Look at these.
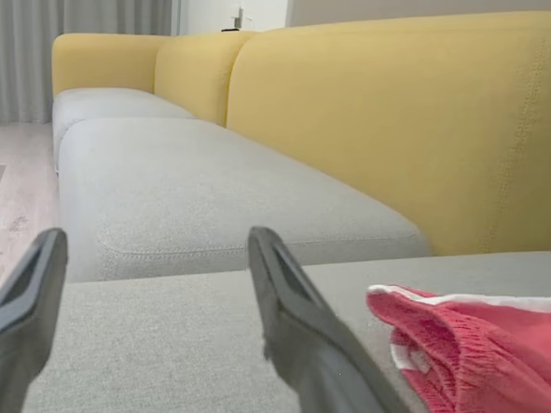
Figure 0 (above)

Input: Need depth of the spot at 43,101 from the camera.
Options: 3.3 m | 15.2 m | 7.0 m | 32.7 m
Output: 3.3 m
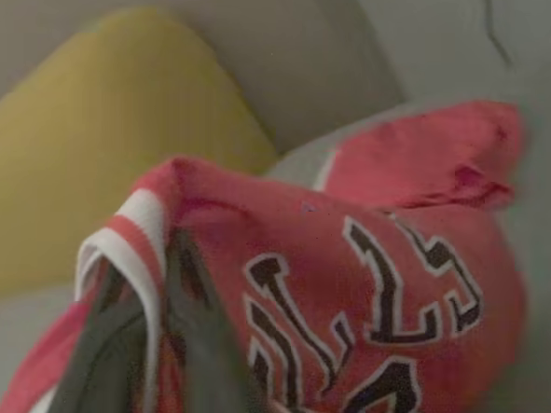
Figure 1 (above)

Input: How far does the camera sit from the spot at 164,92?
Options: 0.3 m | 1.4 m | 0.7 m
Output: 0.7 m
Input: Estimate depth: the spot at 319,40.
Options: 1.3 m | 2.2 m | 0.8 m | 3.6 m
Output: 0.8 m
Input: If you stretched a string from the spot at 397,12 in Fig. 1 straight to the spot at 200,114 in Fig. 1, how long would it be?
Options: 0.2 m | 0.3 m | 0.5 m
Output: 0.5 m
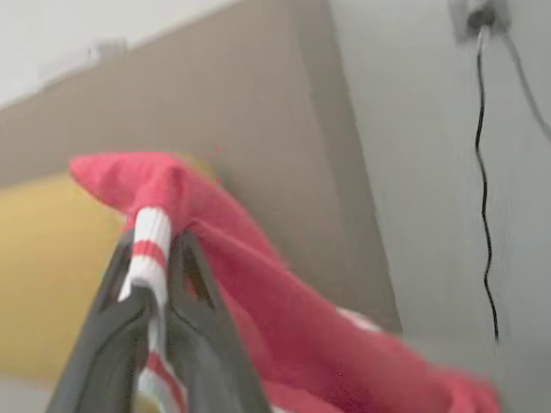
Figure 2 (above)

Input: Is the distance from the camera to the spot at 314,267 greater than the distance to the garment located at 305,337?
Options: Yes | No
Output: Yes
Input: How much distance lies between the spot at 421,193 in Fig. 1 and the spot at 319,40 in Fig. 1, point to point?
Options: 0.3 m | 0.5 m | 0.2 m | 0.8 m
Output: 0.5 m
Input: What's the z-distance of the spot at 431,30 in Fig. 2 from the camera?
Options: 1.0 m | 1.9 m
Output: 1.0 m
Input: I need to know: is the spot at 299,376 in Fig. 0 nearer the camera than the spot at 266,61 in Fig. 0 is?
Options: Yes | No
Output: Yes
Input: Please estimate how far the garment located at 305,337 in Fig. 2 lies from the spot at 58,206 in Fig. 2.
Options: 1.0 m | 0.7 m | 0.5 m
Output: 0.7 m
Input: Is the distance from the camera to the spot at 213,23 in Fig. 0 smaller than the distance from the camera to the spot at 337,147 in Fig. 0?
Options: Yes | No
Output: No
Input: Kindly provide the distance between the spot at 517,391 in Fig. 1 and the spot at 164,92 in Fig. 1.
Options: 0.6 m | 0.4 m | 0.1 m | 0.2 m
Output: 0.6 m
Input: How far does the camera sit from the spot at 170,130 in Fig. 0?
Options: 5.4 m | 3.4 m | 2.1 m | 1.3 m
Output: 1.3 m
